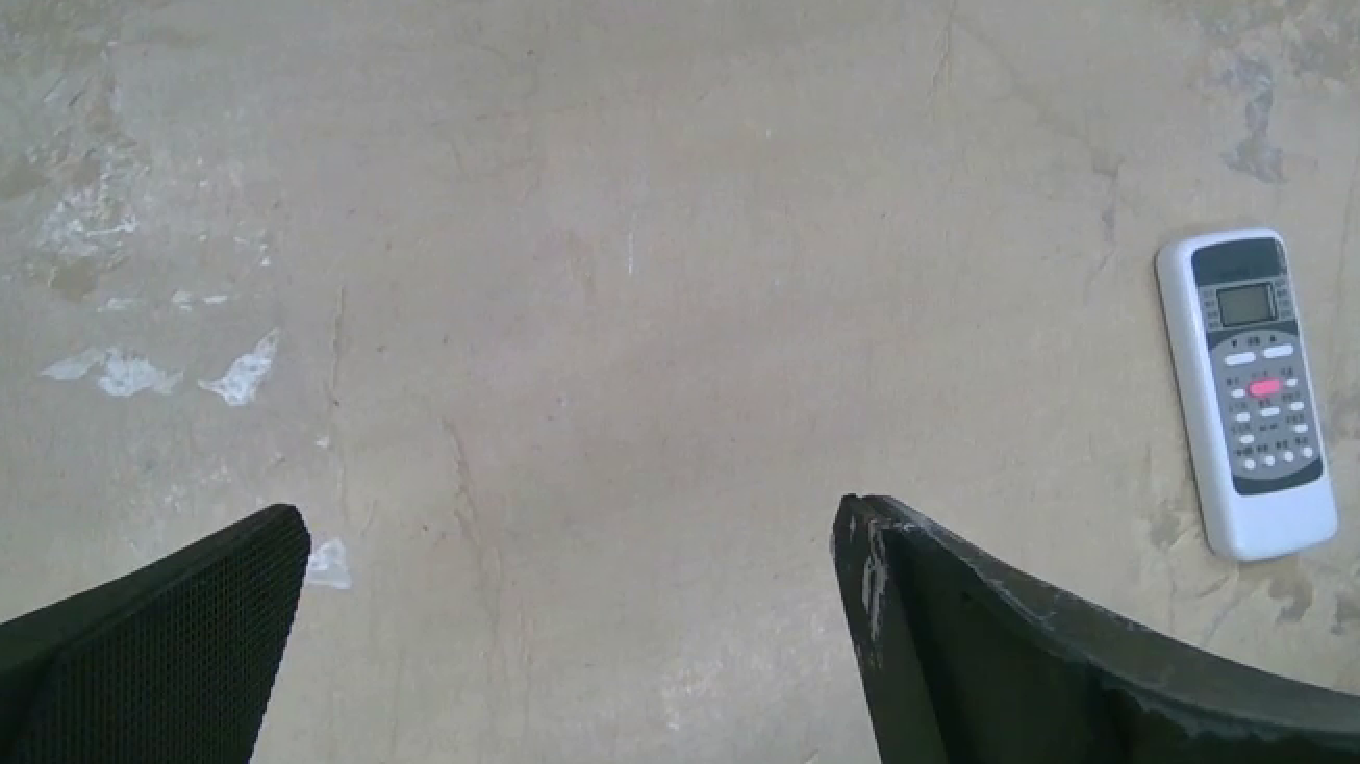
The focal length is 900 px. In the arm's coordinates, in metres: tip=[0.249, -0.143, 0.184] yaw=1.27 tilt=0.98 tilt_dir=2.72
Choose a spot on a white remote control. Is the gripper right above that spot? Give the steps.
White remote control: at (1250, 406)
Going straight down, the gripper lands at: (519, 492)
Gap right in the picture ≈ 0.292 m
Gap up in the picture ≈ 0.033 m
Picture right, in the arm's axes = (cos(yaw), sin(yaw)) = (cos(1.27), sin(1.27)) = (0.296, 0.955)
Picture up, in the arm's axes = (-sin(yaw), cos(yaw)) = (-0.955, 0.296)
Move = gap right · picture right + gap up · picture up = 0.292 · (0.296, 0.955) + 0.033 · (-0.955, 0.296) = (0.055, 0.289) m
New position = tip + move = (0.249, -0.143) + (0.055, 0.289) = (0.304, 0.146) m
Length of the move = √(0.055² + 0.289²) = 0.294 m
Lined up (within 0.02 m)? 0.294 ≥ 0.02, so no
